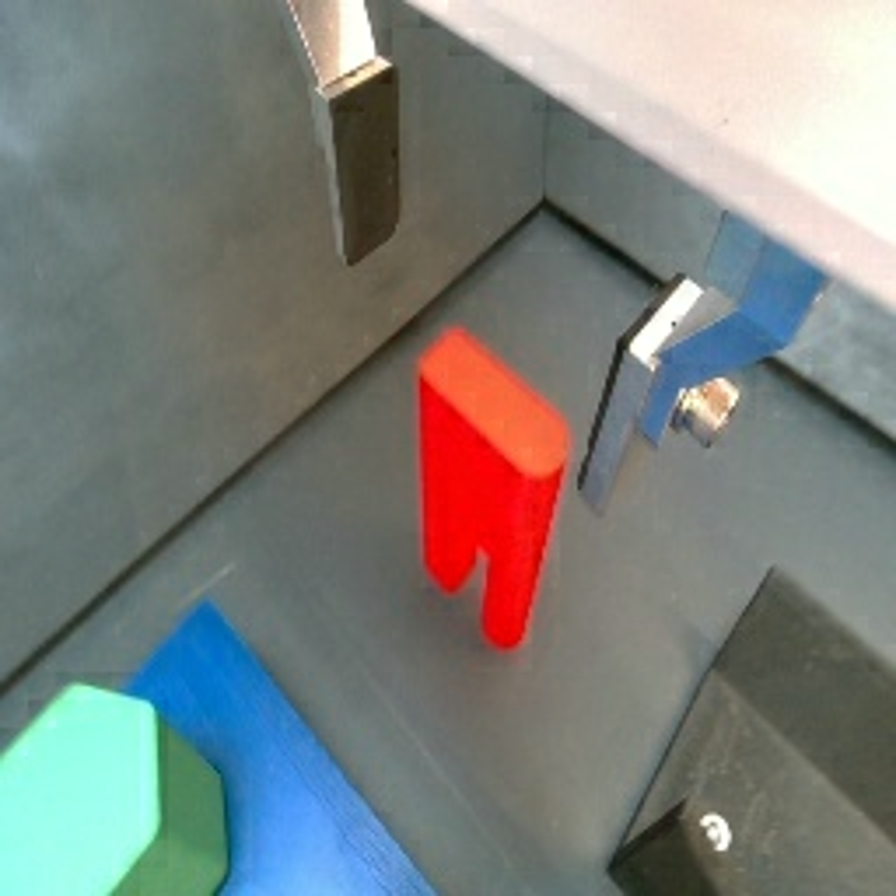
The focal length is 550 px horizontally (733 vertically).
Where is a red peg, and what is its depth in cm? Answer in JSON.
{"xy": [491, 453], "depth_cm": 16.8}
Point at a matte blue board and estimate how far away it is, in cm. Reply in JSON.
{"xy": [295, 827], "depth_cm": 16.3}
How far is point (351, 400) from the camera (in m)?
0.304
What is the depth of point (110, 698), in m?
0.130
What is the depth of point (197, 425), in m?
0.262
